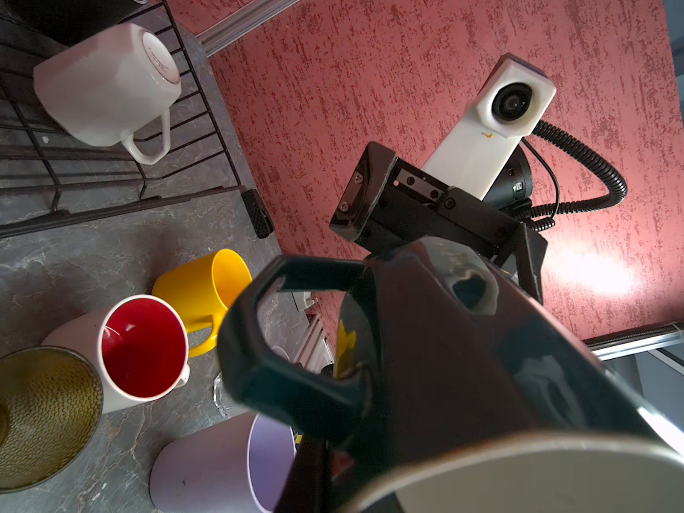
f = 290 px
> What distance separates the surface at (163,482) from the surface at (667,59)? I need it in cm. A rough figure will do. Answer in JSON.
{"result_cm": 109}
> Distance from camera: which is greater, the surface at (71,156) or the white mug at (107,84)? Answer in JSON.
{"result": "surface at (71,156)"}
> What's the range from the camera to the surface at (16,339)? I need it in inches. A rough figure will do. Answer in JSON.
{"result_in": 9}
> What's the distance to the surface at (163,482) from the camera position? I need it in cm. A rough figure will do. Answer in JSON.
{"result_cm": 28}
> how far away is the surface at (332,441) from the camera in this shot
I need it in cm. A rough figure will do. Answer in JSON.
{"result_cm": 7}
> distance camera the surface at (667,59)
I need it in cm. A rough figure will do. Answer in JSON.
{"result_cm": 61}
